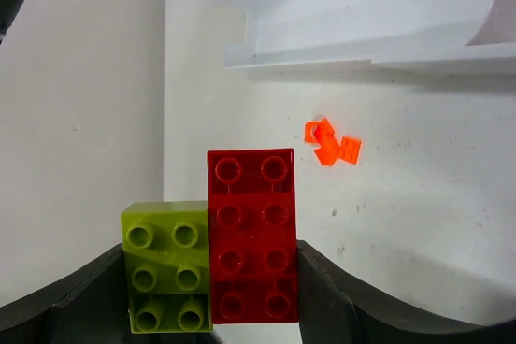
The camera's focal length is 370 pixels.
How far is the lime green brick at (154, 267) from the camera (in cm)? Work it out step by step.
Physical span ~ 3.0 cm
Edge pixels: (126, 269), (208, 266)
Span in pixels = sqrt((208 - 126)**2 + (269 - 266)**2) = 82 px
Depth = focal length * physical span / span in pixels = 370 * 3.0 / 82 = 13.5 cm
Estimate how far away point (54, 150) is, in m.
0.735
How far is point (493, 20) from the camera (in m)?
0.131
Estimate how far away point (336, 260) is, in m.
0.270
